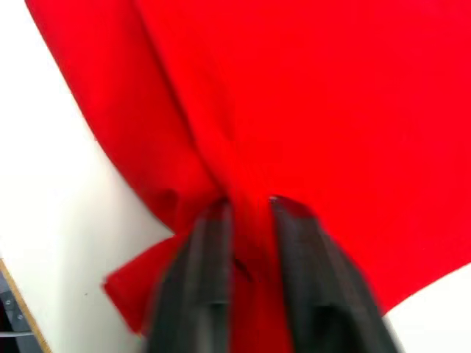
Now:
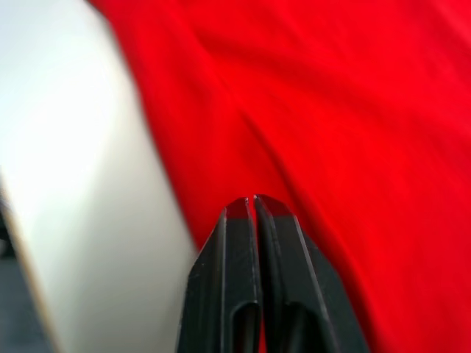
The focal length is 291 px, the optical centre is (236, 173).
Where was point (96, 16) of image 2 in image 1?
out of view
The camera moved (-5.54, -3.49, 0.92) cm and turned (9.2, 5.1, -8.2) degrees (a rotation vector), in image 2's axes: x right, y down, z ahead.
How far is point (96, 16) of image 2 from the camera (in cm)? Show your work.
Same point in image 1: out of view, so can't triangulate
Depth by eye ≈ 17.2 cm
